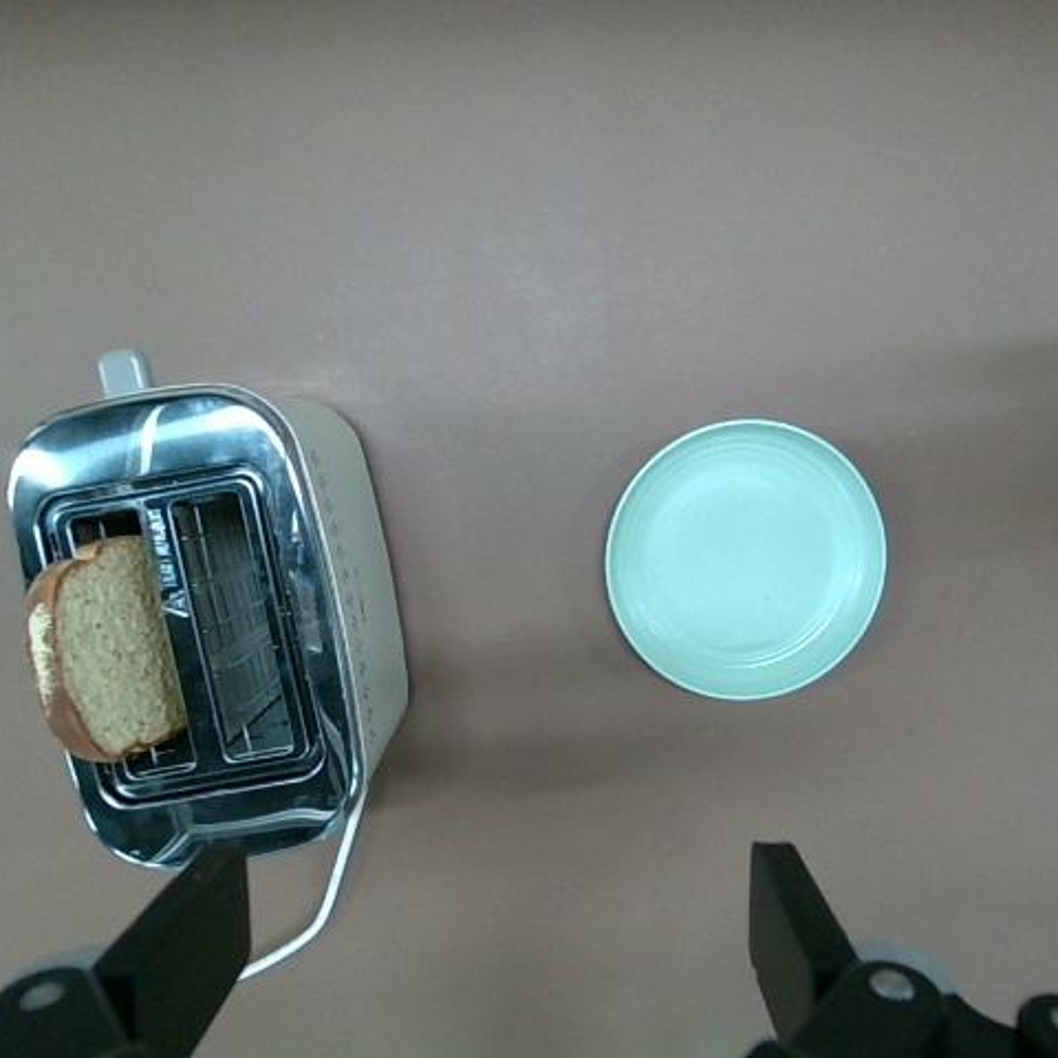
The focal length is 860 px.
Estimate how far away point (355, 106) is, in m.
0.579
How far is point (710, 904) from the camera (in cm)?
65.1
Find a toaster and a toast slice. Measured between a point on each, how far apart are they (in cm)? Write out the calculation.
Toaster: pixel (243, 486), depth ~ 42.7 cm
Toast slice: pixel (100, 649), depth ~ 41.1 cm
Gap in the image plane ~ 10.3 cm
Depth gap = 42.7 - 41.1 = 1.6 cm
Distance = sqrt(gap in the image plane**2 + depth gap**2) = sqrt(10.3**2 + 1.6**2) = 10.4 cm
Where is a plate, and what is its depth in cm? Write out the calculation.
Pixel: (748, 541)
Edges: (746, 419), (746, 699)
Apparent span = 699 - 419 = 280 px
Real span ~ 20.0 cm
Distance = focal length * real span / apparent span = 860 * 20.0 / 280 = 61.4 cm
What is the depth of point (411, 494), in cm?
61.1
